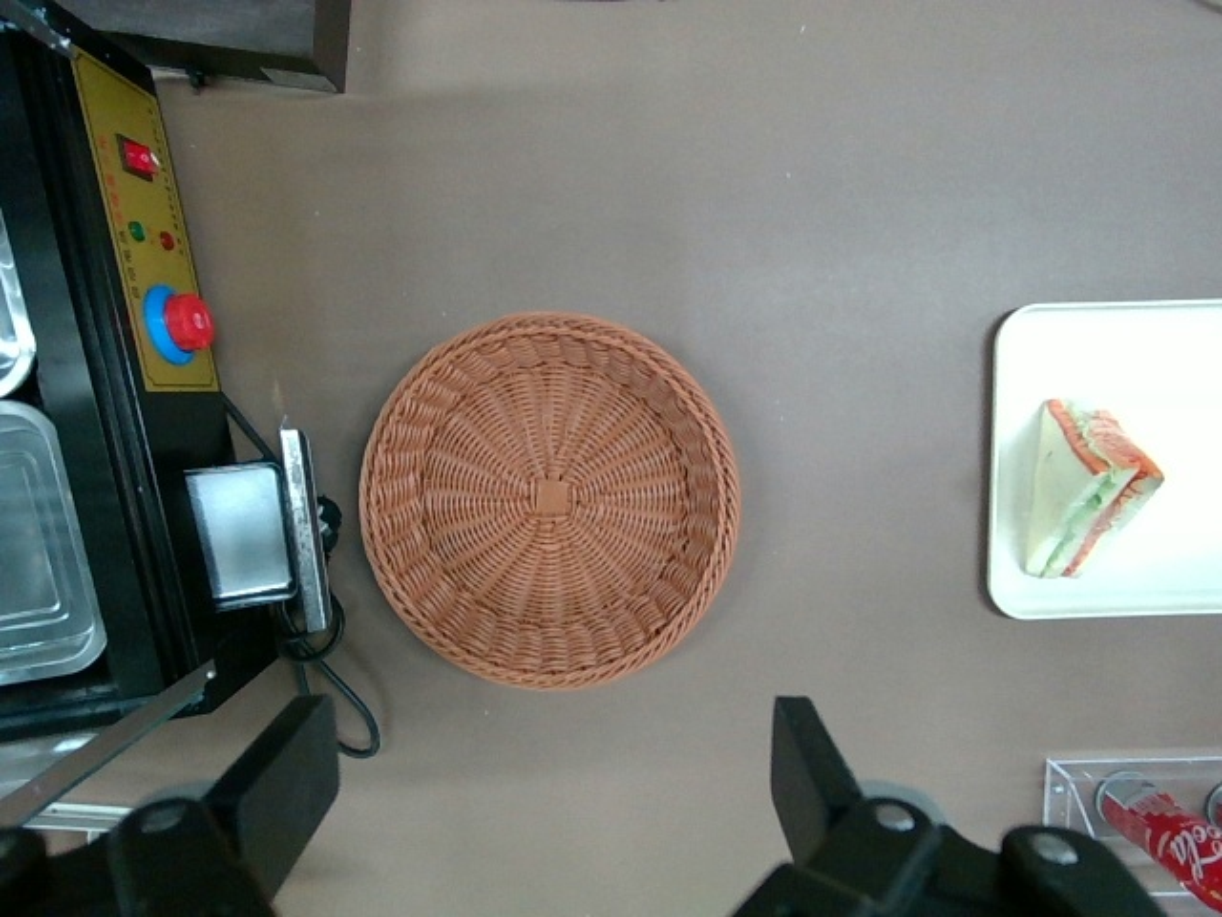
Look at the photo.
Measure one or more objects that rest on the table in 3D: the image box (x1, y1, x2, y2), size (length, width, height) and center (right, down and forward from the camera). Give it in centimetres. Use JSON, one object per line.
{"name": "round wicker basket", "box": [361, 313, 739, 690], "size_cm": [28.3, 27.9, 5.9], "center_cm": [-4.7, 3.5, 59.5]}

